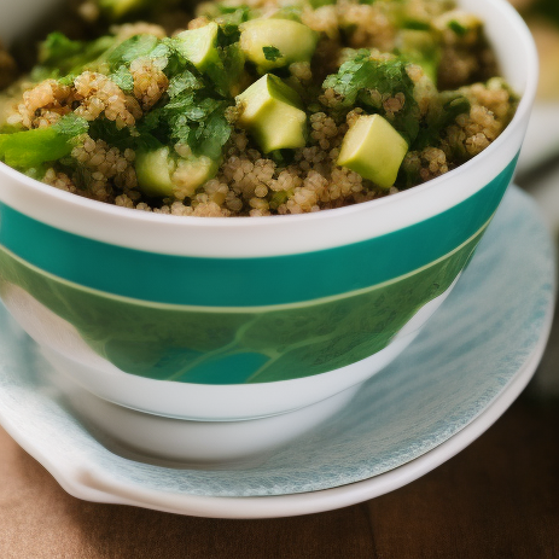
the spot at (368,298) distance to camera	0.252 m
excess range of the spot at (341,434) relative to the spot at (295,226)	0.058 m
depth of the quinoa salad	0.270 m
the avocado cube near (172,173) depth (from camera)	0.256 m
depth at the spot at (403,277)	0.255 m
